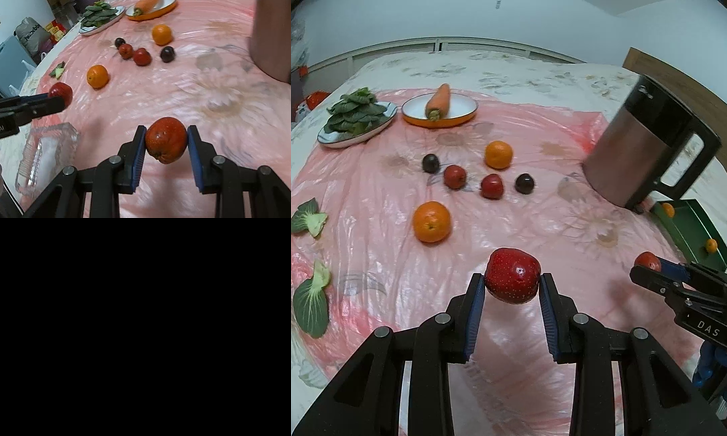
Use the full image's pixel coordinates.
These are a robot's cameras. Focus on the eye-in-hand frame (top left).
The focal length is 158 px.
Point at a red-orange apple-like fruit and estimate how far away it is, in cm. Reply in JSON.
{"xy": [166, 139], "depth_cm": 10.0}
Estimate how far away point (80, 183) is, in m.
0.06
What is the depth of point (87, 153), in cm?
19.2
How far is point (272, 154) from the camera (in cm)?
13.2
